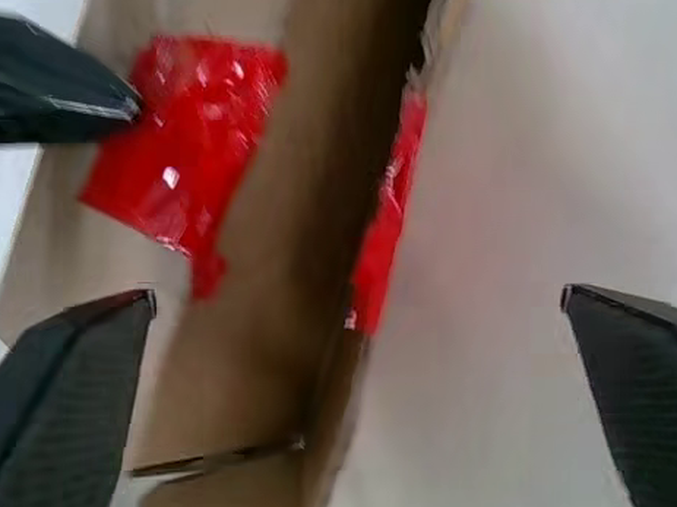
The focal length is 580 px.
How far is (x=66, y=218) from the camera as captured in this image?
15.2 cm

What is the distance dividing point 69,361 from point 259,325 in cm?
7.1

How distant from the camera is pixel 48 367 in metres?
0.07

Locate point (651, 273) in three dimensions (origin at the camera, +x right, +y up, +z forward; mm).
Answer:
(72, -5, 132)

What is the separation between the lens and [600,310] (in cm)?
9.1

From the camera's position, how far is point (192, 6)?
13.9 cm

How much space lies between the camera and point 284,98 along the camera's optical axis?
0.12 metres

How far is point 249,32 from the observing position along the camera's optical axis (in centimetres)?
12.9

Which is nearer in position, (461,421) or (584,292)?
(584,292)

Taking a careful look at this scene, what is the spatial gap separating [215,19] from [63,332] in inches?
3.55

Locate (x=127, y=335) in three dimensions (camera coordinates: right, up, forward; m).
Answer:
(-0.032, -0.013, 0.088)

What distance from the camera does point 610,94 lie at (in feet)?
0.47

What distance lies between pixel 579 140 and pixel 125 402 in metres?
0.12

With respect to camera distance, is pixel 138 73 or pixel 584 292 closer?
pixel 584 292

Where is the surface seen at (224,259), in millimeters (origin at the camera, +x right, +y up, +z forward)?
(-25, -1, 126)

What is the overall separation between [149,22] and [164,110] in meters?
0.03

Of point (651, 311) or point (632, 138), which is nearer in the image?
point (651, 311)

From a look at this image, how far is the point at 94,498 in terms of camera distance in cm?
7.3

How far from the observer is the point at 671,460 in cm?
7.1

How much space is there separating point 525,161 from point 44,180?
0.13 m
